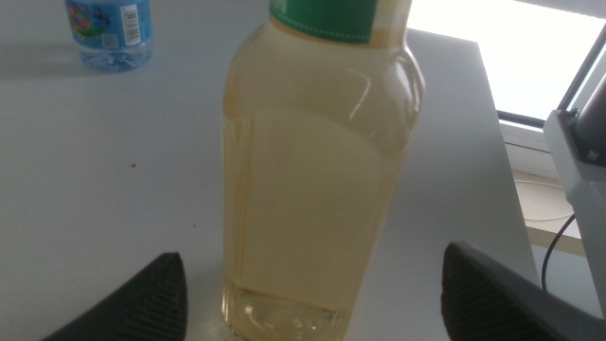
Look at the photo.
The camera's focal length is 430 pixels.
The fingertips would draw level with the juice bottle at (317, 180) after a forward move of 1.0 inches.
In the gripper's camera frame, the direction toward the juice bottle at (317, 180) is up.
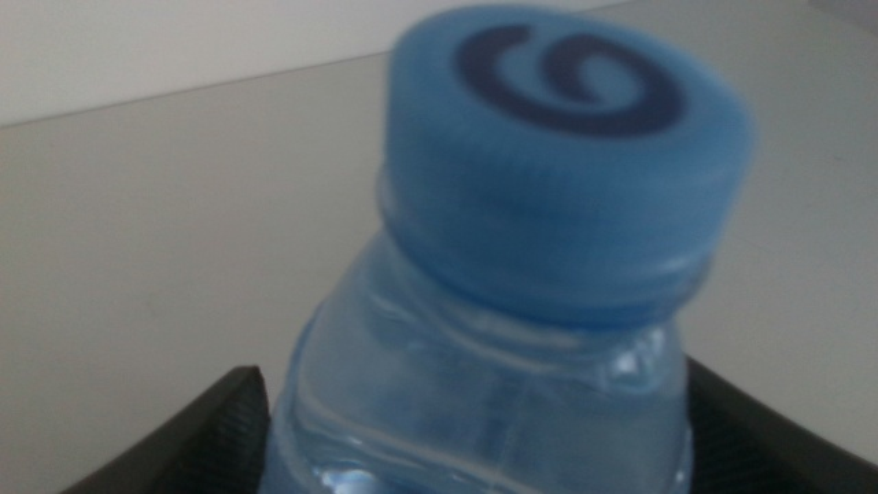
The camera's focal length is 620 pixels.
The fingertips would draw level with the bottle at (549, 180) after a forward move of 8.7 inches.
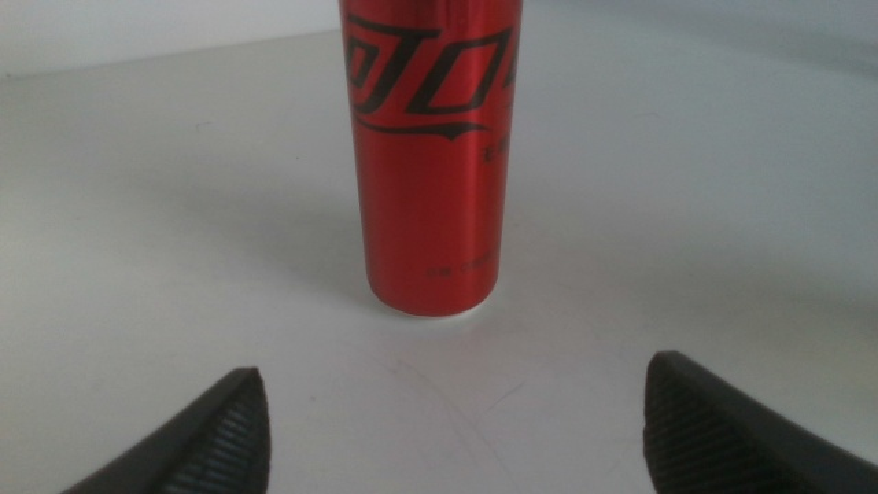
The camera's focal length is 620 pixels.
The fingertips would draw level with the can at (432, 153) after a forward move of 3.5 inches.
